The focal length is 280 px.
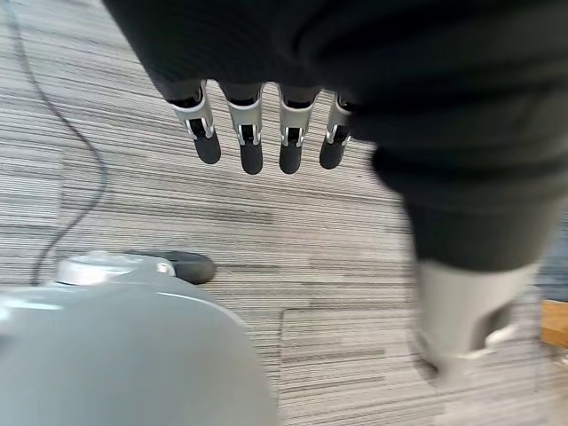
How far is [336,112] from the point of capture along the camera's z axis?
0.500ft

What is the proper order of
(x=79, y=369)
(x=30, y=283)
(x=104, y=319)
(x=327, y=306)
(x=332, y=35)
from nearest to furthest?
1. (x=332, y=35)
2. (x=79, y=369)
3. (x=104, y=319)
4. (x=30, y=283)
5. (x=327, y=306)

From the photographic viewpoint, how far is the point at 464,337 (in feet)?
0.347

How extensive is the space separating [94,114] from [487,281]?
0.680 m

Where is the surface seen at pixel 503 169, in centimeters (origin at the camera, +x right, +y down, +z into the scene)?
(6.1, -1.6, 7.9)

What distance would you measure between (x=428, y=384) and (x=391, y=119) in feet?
3.015

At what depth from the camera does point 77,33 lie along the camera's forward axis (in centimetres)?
53.7

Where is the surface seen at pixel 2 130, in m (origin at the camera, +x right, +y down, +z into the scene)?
(-0.521, -0.174, 0.499)

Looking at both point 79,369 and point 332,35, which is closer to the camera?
point 332,35

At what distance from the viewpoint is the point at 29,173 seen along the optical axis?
1.680ft

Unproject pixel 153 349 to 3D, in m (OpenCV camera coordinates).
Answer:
(-0.101, 0.092, 0.208)

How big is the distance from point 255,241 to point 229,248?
0.058 meters

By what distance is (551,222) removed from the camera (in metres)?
0.085

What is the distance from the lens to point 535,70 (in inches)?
2.59

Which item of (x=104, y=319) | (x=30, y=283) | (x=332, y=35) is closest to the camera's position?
(x=332, y=35)

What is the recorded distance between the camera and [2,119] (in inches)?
19.64

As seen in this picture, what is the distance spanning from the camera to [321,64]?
73 mm

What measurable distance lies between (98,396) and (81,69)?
620mm

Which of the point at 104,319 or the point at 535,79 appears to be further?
the point at 104,319

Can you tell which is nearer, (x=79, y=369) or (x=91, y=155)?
(x=79, y=369)

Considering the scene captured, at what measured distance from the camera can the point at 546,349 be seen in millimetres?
930

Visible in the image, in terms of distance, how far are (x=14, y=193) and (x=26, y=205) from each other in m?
0.029

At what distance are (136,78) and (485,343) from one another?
695 mm
